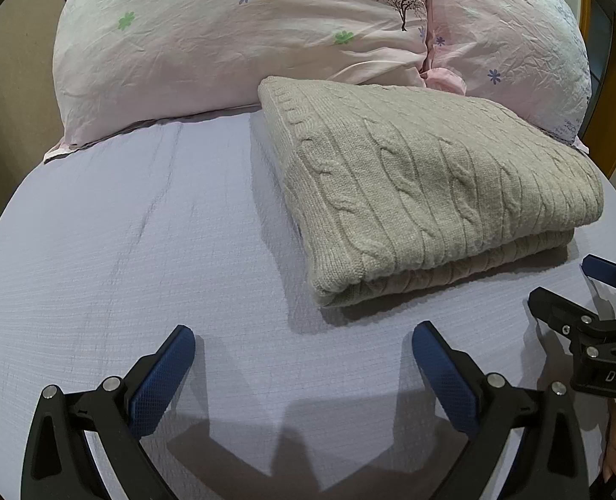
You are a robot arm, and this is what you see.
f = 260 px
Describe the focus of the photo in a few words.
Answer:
Mostly sharp and clear
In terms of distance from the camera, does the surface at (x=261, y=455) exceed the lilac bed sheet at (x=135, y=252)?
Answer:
no
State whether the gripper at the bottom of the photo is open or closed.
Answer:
The gripper is open, with a wide gap between its fingers.
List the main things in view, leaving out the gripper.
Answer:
Folded cable-knit fabric, pillows, bed sheet
